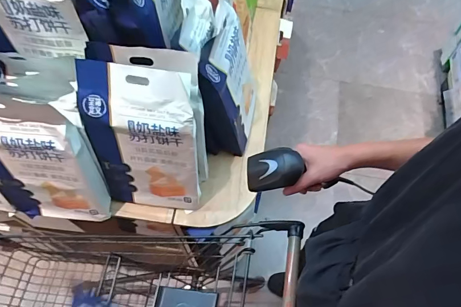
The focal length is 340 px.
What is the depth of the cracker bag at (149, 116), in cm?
71.9
